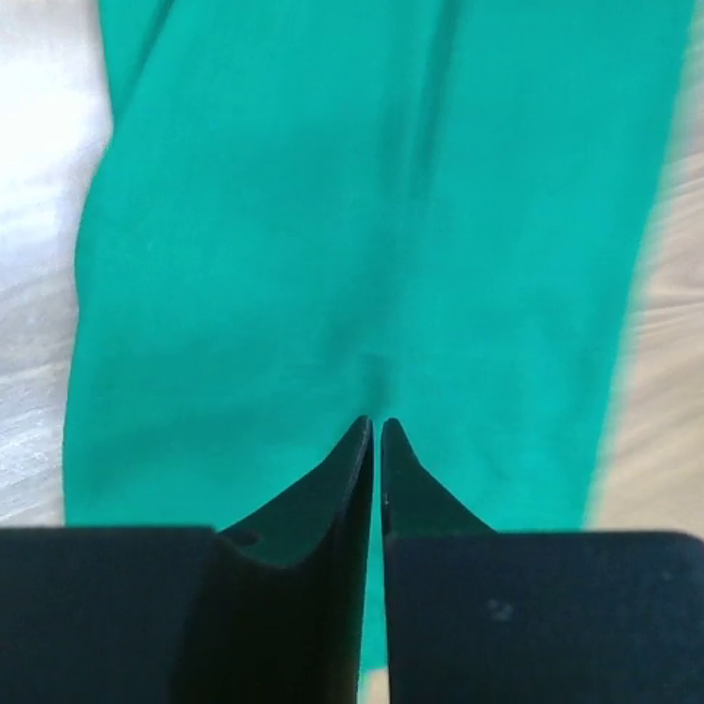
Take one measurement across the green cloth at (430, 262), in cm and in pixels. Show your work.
True span: about 20.3 cm
Endpoints: (77, 259), (633, 265)
Apparent span = sqrt((633 - 77)^2 + (265 - 259)^2) = 556 px
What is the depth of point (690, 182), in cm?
23.9
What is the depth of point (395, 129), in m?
0.18
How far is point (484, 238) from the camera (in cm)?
20.6
